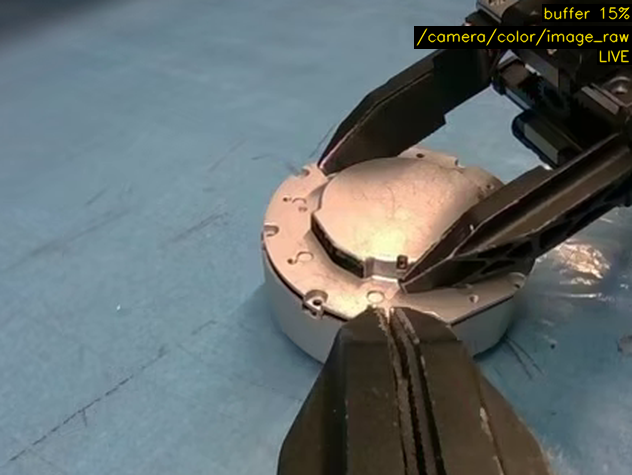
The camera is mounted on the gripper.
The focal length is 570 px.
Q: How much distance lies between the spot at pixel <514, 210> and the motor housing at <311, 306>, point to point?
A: approximately 6.6 centimeters
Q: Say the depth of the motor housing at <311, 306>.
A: approximately 17.5 centimeters
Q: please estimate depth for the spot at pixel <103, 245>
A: approximately 25.4 centimeters
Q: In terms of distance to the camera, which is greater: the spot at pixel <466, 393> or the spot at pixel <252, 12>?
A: the spot at pixel <252, 12>
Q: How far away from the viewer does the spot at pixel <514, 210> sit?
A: approximately 16.4 centimeters
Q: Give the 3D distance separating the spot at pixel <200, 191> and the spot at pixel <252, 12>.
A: approximately 27.5 centimeters
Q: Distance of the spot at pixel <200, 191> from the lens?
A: approximately 28.6 centimeters
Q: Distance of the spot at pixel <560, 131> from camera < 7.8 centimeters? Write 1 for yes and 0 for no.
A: 0
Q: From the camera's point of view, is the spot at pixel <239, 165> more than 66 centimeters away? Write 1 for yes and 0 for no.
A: 0
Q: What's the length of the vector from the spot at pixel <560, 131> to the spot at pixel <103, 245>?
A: approximately 19.0 centimeters
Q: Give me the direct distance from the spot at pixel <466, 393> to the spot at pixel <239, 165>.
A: approximately 24.9 centimeters
